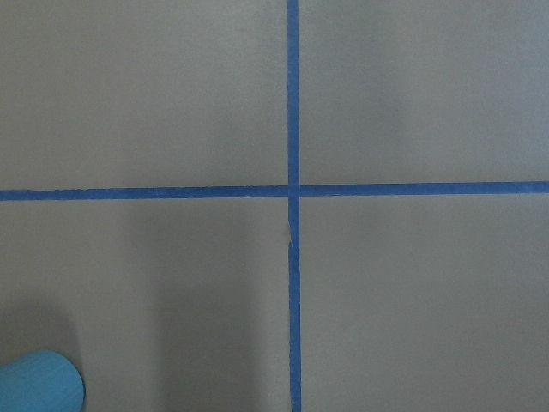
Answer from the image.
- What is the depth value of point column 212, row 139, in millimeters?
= 353
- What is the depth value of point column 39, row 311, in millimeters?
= 362
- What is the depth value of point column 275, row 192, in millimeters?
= 349
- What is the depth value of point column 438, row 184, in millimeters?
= 341
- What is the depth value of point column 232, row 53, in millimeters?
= 353
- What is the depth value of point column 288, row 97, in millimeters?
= 349
